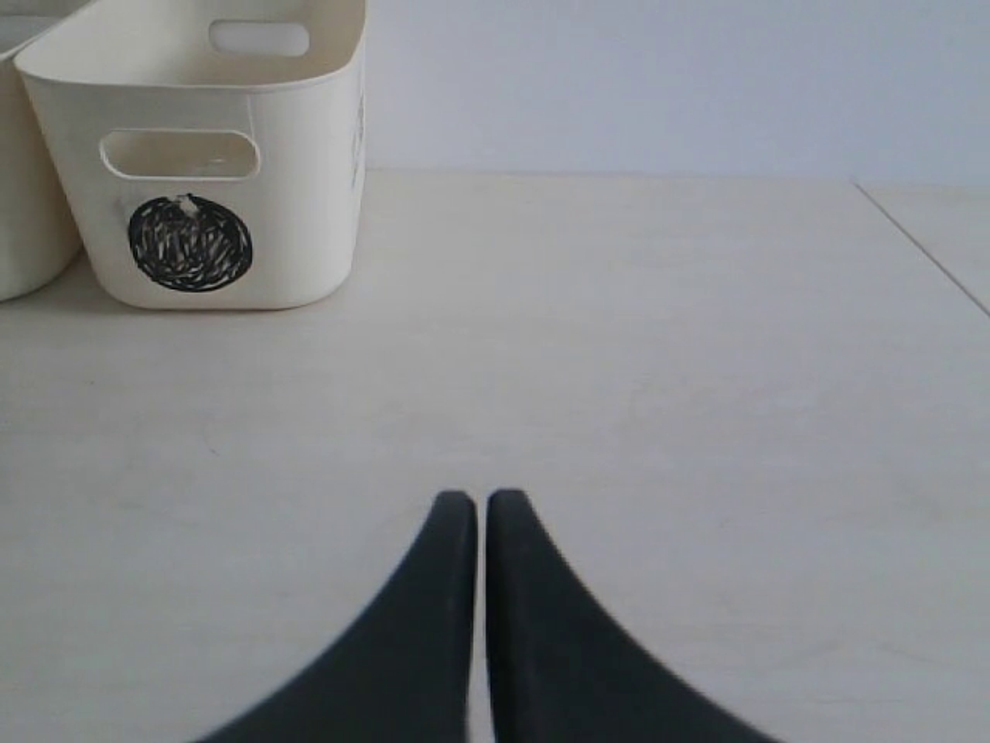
Determine the left-right offset of the circle bin at 201,119 from the fingertips.
(A) 14.4 centimeters right
(B) 14.4 centimeters left
Answer: (B)
What's the depth of the circle bin at 201,119 in this frame?
(A) 19.0 centimeters
(B) 39.2 centimeters
Answer: (B)
Vertical misalignment, gripper frame, to the circle bin at 201,119: how much and which way?
(A) 4.0 centimeters up
(B) 4.0 centimeters down
Answer: (A)
